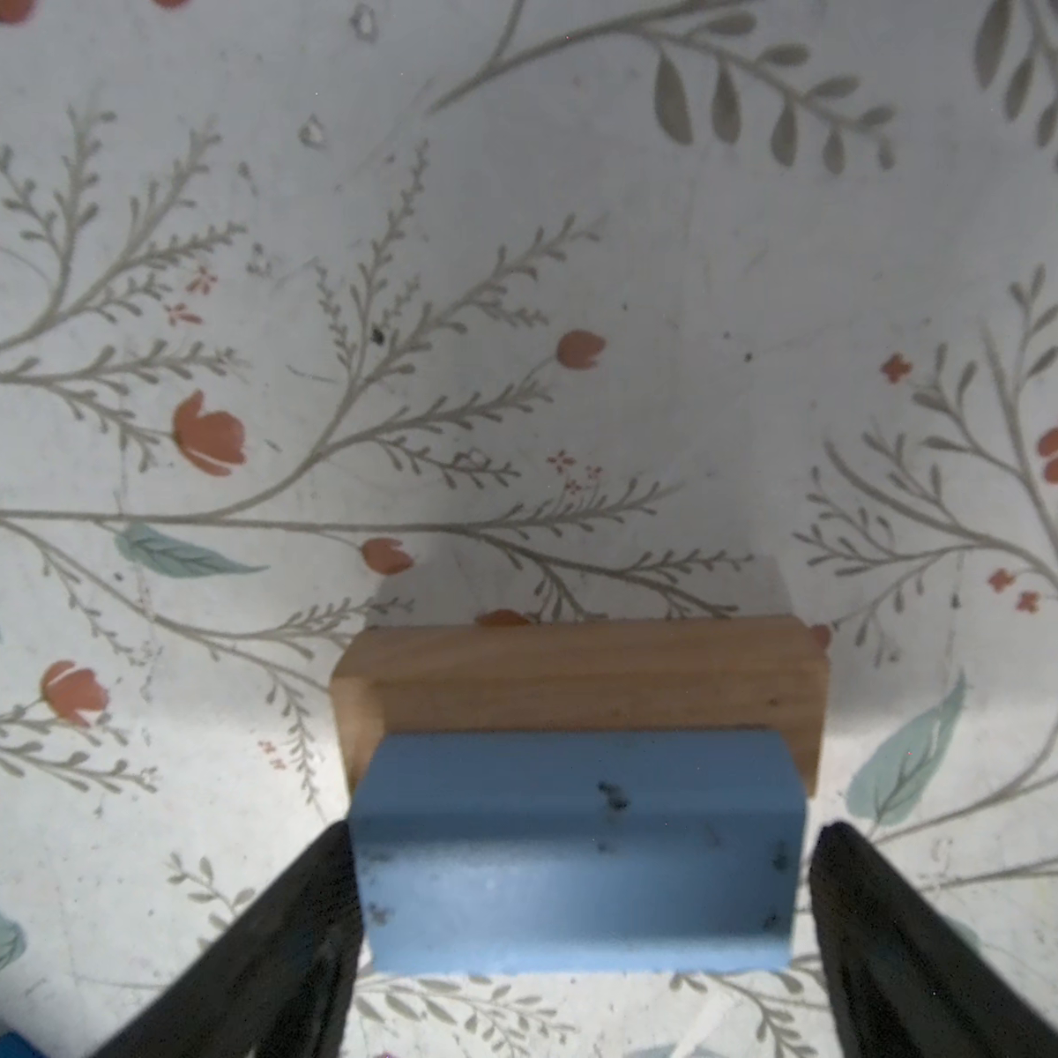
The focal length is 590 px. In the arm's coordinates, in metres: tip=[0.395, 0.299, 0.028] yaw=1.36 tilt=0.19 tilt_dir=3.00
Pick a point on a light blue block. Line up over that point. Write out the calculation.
Light blue block: pixel (544, 853)
Where the gripper would land: (587, 855)
Gap right in the picture ≈ -0.005 m
Gap up in the picture ≈ 0.012 m
Picture right, in the arm's axes = (cos(yaw), sin(yaw)) = (cos(1.36), sin(1.36)) = (0.209, 0.978)
Picture up, in the arm's axes = (-sin(yaw), cos(yaw)) = (-0.978, 0.209)
Move = gap right × picture right + gap up × picture up = -0.005 × (0.209, 0.978) + 0.012 × (-0.978, 0.209) = (-0.013, -0.002) m
Goal = tip + move = (0.395, 0.299) + (-0.013, -0.002) = (0.382, 0.297) m
Length of the move = √((-0.013)² + (-0.002)²) = 0.013 m
Already lined up (within 0.02 m)? 0.013 < 0.02, so yes
